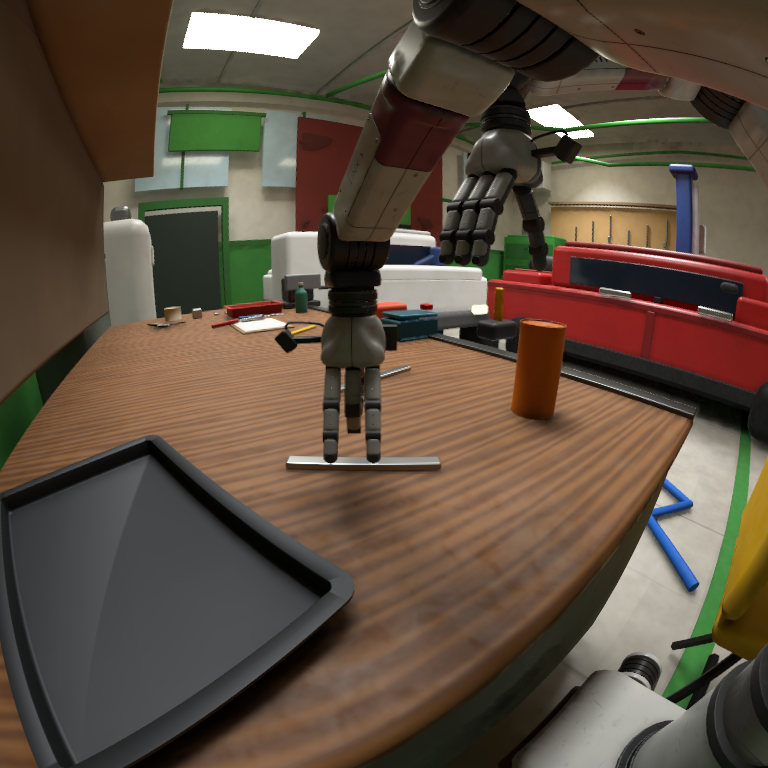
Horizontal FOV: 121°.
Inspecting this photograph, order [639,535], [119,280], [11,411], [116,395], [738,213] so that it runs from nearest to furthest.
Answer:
[639,535]
[116,395]
[11,411]
[119,280]
[738,213]

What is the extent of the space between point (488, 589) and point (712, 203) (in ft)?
34.606

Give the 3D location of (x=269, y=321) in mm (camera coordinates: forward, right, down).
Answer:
(1692, -556, -303)

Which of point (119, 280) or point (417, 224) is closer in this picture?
point (119, 280)

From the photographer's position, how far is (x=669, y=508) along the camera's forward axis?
56.56 inches

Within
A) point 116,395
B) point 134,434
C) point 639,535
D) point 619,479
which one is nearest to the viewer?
point 619,479

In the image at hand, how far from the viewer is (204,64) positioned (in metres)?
4.170

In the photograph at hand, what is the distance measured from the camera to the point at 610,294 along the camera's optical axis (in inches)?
119.47

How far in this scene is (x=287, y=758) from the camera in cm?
14.0

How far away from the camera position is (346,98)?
6.522 meters

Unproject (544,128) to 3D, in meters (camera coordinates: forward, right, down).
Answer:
(5.208, 3.020, -4.808)

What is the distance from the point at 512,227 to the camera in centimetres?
1085.9

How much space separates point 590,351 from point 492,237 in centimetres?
368.1

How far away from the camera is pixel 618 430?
0.597 m

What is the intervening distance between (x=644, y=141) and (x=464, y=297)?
8620mm

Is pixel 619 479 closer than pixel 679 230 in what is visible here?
Yes

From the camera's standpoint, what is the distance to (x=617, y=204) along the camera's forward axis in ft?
24.476

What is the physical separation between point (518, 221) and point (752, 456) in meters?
10.722

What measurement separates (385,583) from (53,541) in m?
0.400

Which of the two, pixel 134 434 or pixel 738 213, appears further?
pixel 738 213

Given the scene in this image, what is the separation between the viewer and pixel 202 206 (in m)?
5.570

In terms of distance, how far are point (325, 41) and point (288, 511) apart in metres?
6.983

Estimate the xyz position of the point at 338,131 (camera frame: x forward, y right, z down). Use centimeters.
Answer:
(651.2, -98.2, -544.7)
